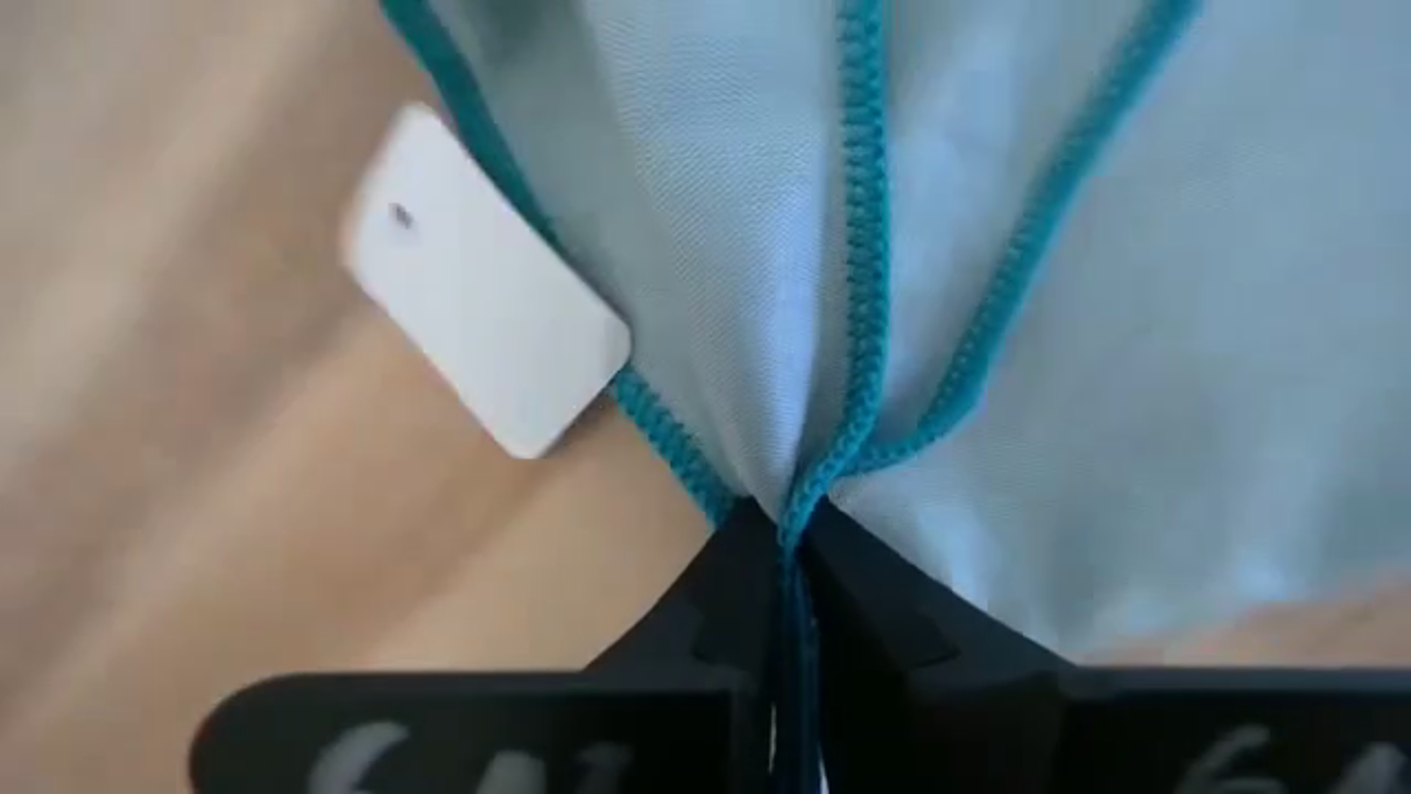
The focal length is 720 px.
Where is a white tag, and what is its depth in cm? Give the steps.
Position in the image: (501, 316)
Opposite edges: (369, 170), (583, 408)
Apparent size = √((583 - 369)² + (408 - 170)²) = 320 px
Actual size ≈ 5.2 cm
Distance = focal length × actual size / apparent size = 720 × 5.2 / 320 = 11.7 cm
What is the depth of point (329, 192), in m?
0.117
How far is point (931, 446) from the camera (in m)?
0.113
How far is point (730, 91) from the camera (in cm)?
10.2
